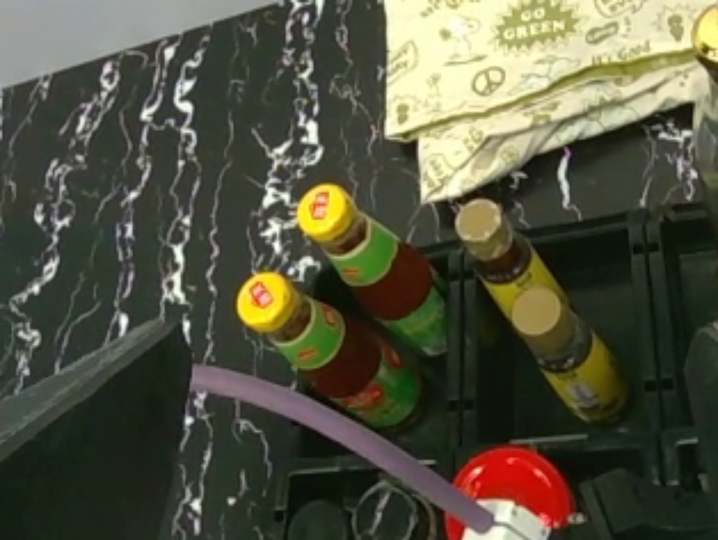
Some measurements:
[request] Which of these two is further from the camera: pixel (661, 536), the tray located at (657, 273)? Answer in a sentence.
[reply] I think the tray located at (657, 273).
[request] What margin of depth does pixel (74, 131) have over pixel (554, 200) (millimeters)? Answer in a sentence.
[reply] Pixel (74, 131) is 291 mm farther back.
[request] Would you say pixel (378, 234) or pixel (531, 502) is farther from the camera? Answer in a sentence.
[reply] Pixel (378, 234) is more distant.
